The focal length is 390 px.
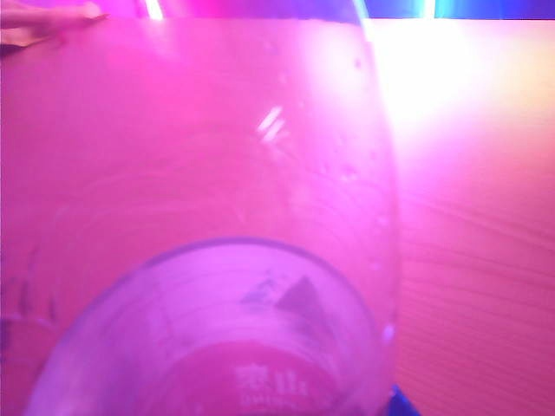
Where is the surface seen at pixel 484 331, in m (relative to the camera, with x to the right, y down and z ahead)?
(0.102, 0.063, 0.200)

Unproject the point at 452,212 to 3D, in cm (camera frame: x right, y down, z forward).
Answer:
(11.3, 0.4, 26.3)

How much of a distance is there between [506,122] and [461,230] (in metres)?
0.132

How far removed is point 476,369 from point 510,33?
41.0 cm

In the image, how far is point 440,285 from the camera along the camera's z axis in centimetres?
22.3

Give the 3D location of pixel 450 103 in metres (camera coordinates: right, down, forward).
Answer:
(0.153, -0.094, 0.361)

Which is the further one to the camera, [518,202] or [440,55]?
[440,55]

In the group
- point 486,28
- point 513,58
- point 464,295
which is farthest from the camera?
point 486,28

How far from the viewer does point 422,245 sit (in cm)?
24.7

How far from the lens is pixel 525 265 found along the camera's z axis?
223mm

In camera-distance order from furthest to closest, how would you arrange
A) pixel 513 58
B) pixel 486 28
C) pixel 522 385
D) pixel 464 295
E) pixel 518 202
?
pixel 486 28 > pixel 513 58 > pixel 518 202 > pixel 464 295 > pixel 522 385

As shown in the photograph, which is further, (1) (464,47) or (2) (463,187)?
(1) (464,47)

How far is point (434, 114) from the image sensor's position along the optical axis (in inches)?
13.85

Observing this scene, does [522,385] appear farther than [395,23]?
No

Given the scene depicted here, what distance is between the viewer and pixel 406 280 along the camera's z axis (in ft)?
0.755

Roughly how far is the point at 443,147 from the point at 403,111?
67 millimetres

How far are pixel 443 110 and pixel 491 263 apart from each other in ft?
0.574

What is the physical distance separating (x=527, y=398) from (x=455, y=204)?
0.417ft

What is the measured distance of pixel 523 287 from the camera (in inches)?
8.42

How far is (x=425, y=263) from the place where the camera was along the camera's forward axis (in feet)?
0.776

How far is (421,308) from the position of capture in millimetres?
215

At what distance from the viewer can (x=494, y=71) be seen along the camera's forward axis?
0.389 metres

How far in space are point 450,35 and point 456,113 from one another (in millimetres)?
180
